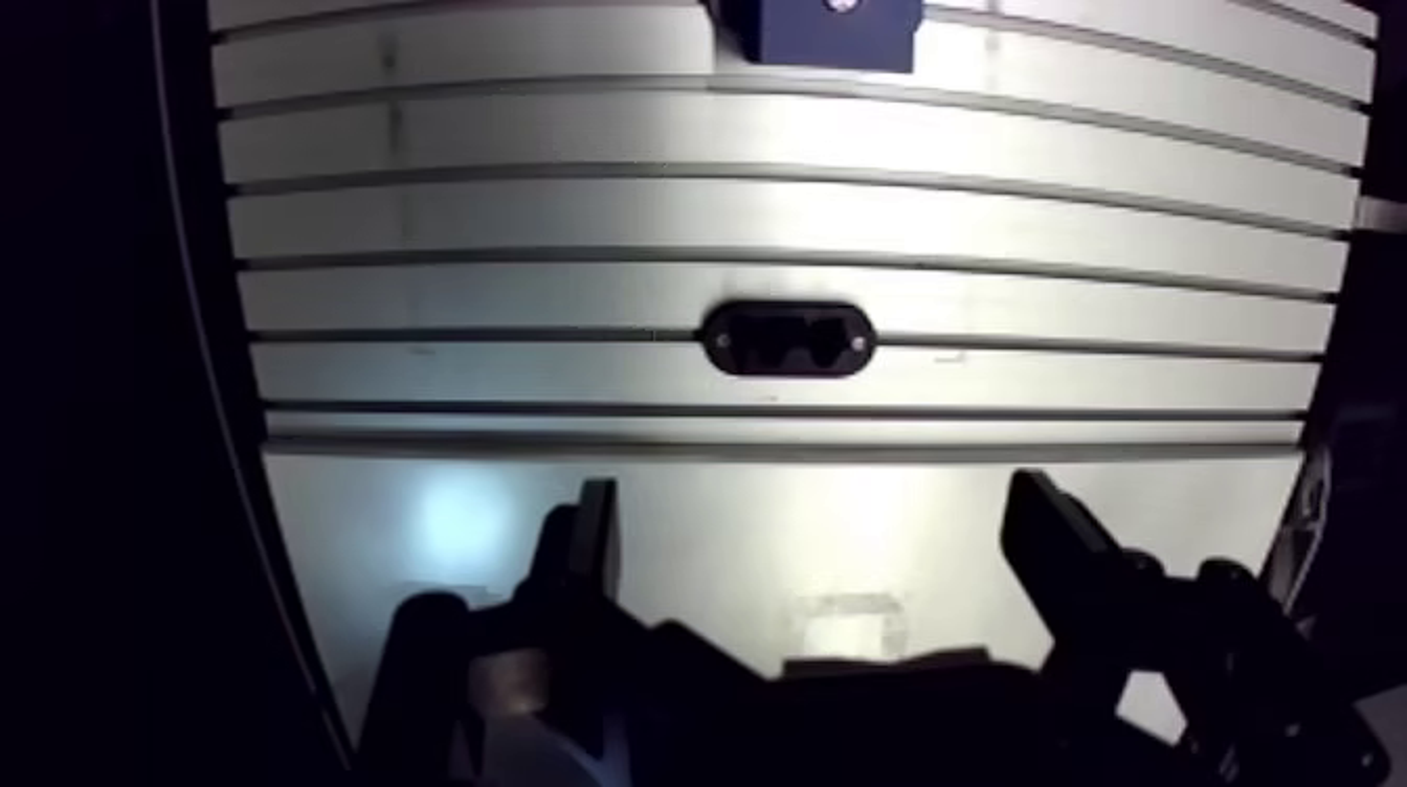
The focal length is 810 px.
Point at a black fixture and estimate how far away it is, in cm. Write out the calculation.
Pixel: (788, 338)
Endpoints: (696, 335), (878, 341)
Size in pixels = sqrt((878 - 696)**2 + (341 - 335)**2) = 182 px
Physical size ~ 11.0 cm
Distance from the camera = focal length * physical size / size in pixels = 810 * 11.0 / 182 = 49.0 cm
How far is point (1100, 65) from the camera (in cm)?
40.4
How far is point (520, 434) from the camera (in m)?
0.512
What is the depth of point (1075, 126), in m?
0.422
